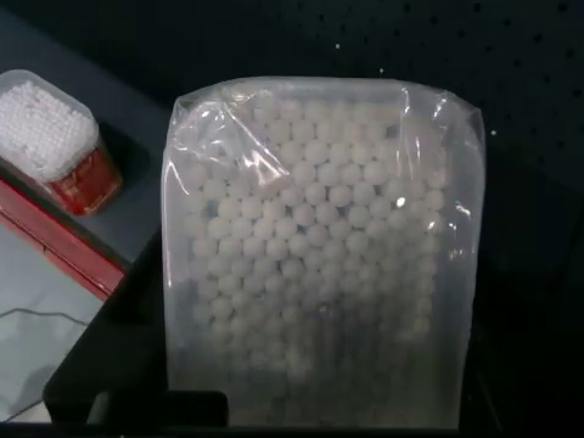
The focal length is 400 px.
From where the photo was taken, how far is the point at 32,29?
426 millimetres

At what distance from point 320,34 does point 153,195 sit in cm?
23.9

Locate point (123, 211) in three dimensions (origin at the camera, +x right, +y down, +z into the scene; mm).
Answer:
(-149, -7, 341)

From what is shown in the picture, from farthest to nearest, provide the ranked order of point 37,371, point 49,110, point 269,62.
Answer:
point 37,371 → point 269,62 → point 49,110

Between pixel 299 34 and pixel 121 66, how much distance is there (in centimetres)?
19.4

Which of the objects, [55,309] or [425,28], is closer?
[425,28]

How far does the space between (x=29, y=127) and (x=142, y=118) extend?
0.406ft

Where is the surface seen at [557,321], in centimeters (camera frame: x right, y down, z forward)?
(22.0, 8.5, 33.9)

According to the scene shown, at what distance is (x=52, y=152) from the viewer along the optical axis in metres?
0.27

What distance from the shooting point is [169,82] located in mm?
404

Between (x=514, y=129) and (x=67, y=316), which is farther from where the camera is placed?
(x=67, y=316)

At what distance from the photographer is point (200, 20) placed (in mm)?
439

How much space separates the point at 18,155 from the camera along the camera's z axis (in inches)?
10.31

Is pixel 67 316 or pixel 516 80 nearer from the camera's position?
pixel 516 80

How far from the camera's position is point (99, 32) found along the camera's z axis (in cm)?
42.9

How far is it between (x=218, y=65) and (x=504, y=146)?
0.30 metres

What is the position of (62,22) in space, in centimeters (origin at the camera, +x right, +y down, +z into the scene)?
(-26.0, -22.3, 43.2)

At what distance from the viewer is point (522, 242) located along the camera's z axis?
0.36 meters

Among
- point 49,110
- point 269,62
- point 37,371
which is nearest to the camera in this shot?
point 49,110

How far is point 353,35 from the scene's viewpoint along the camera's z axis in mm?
397

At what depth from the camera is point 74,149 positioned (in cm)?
27.1

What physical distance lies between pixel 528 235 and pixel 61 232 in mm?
414

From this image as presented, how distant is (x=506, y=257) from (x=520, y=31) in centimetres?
18.5
